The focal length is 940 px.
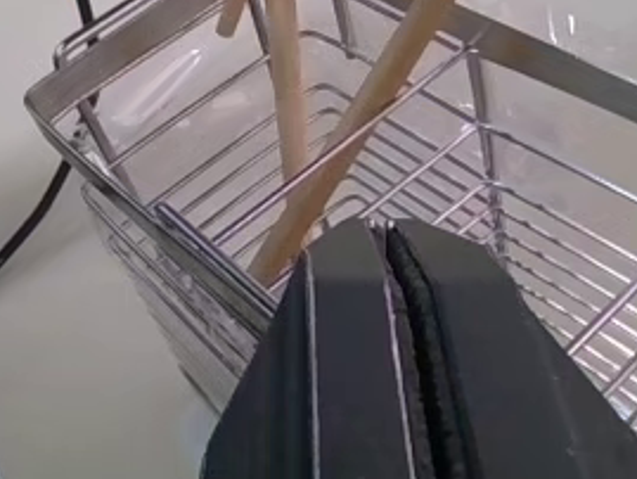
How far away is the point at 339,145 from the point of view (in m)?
0.20

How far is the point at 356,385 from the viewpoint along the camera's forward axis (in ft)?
0.22

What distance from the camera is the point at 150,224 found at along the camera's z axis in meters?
0.19

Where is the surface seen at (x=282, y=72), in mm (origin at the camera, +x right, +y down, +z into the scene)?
(-9, -42, 232)

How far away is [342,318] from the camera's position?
7.3cm

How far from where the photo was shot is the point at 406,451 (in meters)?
0.06

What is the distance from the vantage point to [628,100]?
17.7 centimetres

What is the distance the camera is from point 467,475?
63 mm

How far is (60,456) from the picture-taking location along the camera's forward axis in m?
0.32

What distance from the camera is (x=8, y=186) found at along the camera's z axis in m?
0.42
